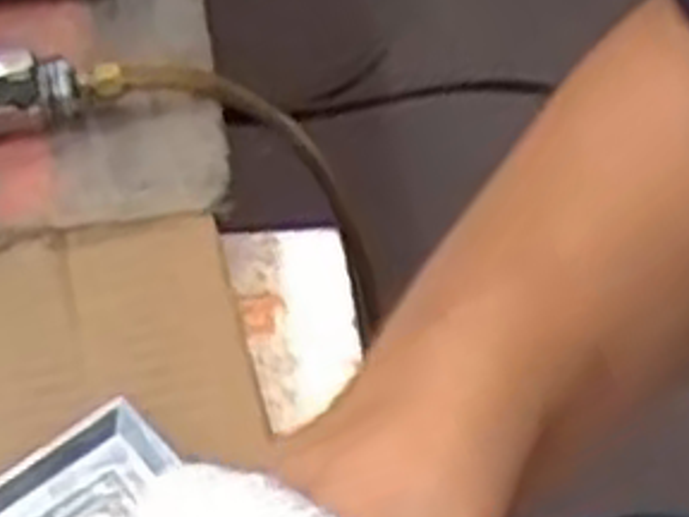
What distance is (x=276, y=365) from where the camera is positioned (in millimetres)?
531

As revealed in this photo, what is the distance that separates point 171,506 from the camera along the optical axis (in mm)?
269

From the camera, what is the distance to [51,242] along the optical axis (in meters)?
0.545

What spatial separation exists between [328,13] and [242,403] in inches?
43.94

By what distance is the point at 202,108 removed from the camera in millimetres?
586

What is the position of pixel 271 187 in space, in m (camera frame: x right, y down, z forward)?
(-0.027, -0.026, 0.573)

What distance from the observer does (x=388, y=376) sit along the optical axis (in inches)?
12.10

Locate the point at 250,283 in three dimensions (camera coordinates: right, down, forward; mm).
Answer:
(-34, 9, 546)

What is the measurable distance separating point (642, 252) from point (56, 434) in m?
0.233

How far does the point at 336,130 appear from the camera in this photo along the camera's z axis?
1483 mm

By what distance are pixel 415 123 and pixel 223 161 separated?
99.8 centimetres

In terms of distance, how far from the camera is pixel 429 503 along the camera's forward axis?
27.8cm

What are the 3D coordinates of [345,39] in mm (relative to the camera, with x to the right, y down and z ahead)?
(0, -230, 1640)

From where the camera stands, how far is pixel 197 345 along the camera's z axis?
52.8cm

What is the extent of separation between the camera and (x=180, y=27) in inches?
24.18

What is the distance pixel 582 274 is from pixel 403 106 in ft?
4.006
